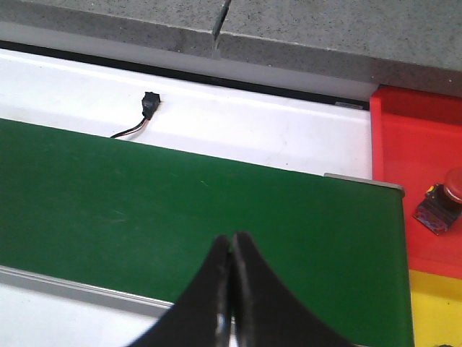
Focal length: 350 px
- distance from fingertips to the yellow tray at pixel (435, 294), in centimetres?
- roughly 33.0 centimetres
